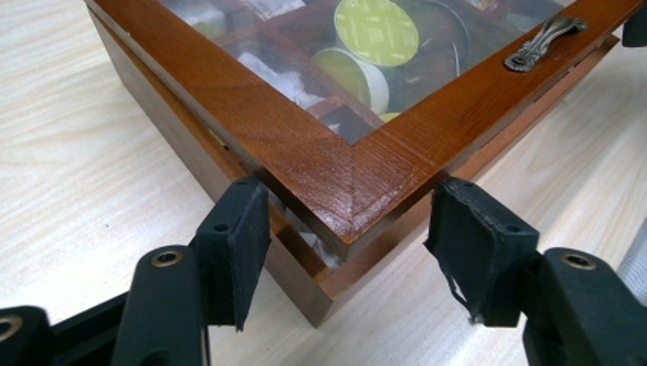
1. distance from the metal handle @ (547, 41) to point (58, 221) in millimeters? No need to be exact.
Estimated: 221 mm.
2. which is nearer, point (58, 221) or the metal handle @ (547, 41)
The nearer one is the metal handle @ (547, 41).
3. So how far away from us is point (592, 115) in this picture in millimeters? No need to be exact.
I'd say 249 mm.
4. Find the distance between point (331, 107) and the camera. Use millimeters. No need to be exact.
Around 146 mm.
5. Give me the range from the camera to point (545, 299). Use millimeters. No need to be exact.
That's 62 mm.
